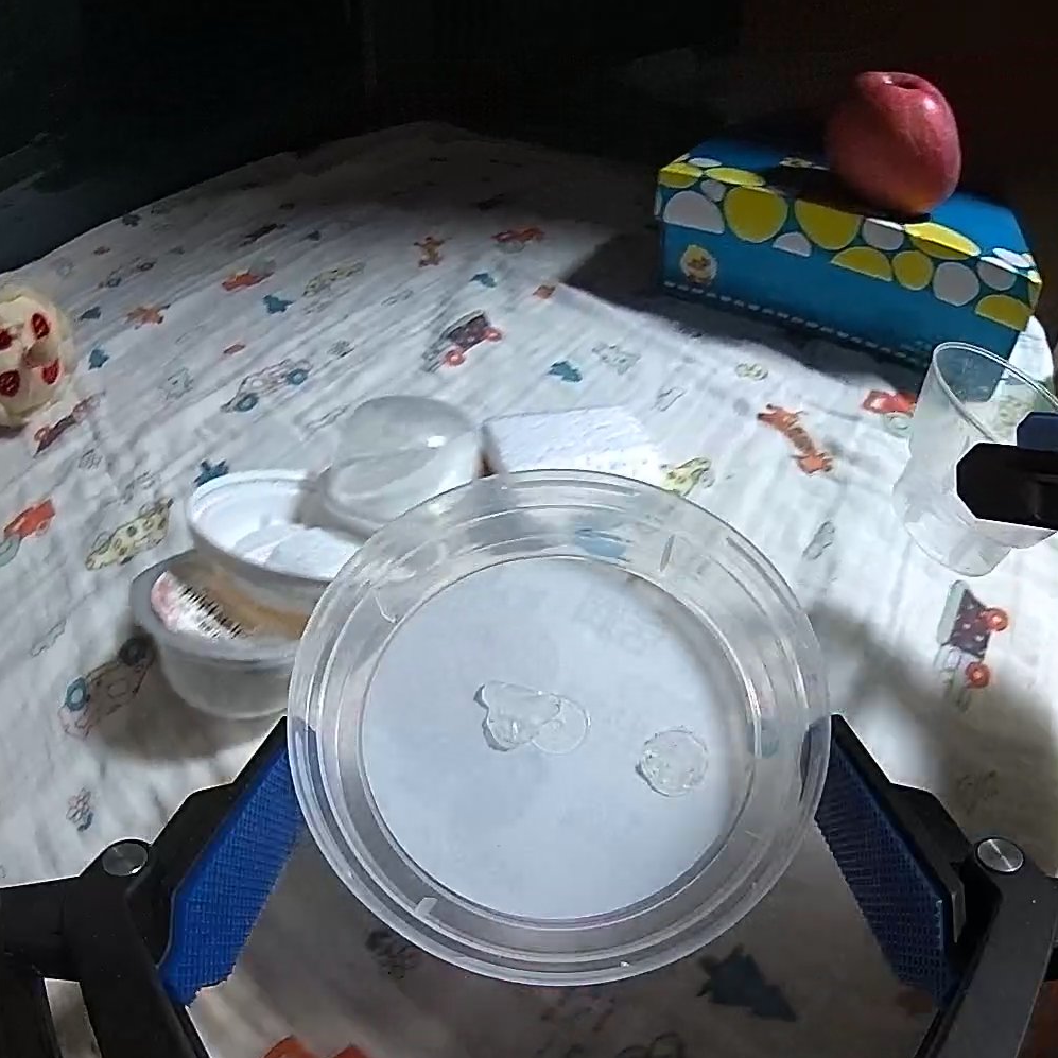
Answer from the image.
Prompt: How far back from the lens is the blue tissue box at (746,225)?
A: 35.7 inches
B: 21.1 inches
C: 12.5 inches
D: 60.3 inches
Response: C

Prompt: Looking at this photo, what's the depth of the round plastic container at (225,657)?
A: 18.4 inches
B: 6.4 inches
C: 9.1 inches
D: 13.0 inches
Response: B

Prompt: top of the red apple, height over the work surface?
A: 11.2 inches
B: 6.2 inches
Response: B

